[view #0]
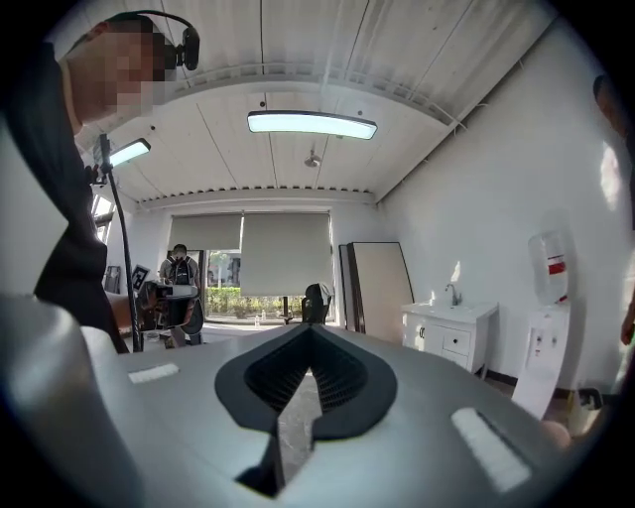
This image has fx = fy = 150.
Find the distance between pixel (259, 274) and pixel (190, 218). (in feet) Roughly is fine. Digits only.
6
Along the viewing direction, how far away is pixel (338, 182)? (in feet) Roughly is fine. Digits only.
8
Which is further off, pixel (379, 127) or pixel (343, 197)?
pixel (343, 197)
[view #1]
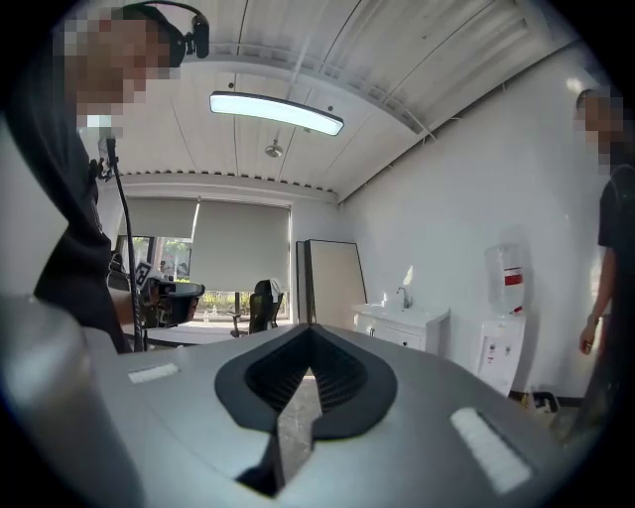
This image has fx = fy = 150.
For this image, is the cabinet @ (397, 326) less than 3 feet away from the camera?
No.
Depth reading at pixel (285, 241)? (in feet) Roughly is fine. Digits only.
9
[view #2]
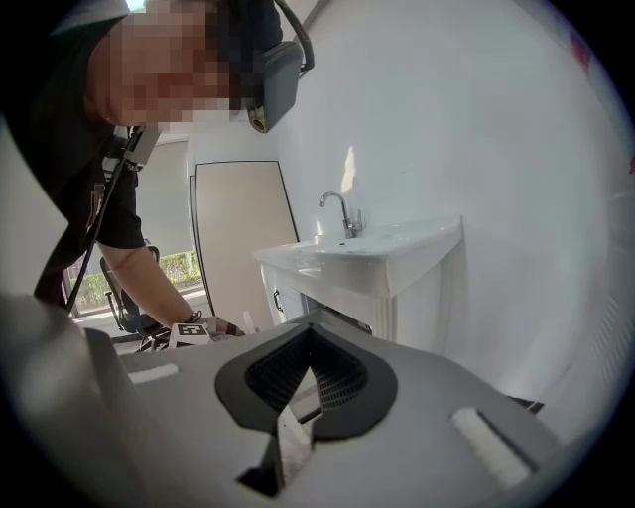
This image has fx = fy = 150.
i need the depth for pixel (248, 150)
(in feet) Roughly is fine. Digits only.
6
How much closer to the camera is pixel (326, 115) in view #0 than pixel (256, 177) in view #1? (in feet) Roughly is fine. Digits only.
4
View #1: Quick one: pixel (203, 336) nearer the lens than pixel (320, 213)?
Yes.
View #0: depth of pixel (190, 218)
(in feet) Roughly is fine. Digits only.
8
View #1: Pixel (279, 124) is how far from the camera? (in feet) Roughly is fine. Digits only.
5
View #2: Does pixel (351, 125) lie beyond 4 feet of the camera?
No.
